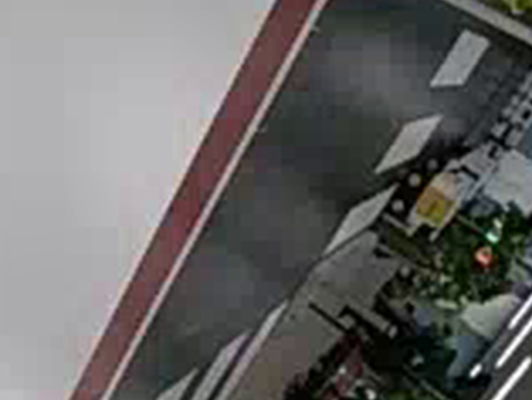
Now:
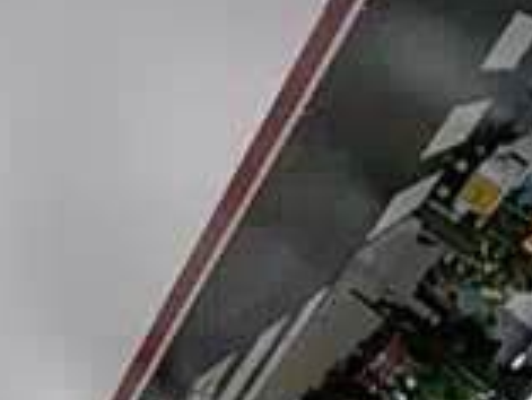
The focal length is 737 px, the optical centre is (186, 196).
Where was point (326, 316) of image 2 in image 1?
[286, 331]
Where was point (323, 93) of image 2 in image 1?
[277, 110]
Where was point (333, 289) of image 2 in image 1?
[292, 304]
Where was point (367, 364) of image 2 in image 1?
[328, 378]
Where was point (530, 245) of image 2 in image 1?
[482, 256]
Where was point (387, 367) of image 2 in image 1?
[348, 381]
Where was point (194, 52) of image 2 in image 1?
[132, 74]
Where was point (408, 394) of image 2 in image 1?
out of view
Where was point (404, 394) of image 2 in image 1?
out of view
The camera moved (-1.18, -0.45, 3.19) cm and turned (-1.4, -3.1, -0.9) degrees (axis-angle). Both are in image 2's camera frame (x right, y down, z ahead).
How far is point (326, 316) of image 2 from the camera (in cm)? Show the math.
In image 1: (286, 331)
Lens distortion: small
Without the rotation = (286, 331) rotated by (1.4, 3.1, 0.9) degrees = (324, 315)
Shift in x = 324 - 326 = -2 px, too small to triangulate
Depth ≈ 714.3 cm
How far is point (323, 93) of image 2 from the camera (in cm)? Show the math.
In image 1: (277, 110)
Lens distortion: small
Without the rotation = (277, 110) rotated by (1.4, 3.1, 0.9) degrees = (320, 93)
Shift in x = 320 - 323 = -3 px, too small to triangulate
Depth ≈ 334.9 cm
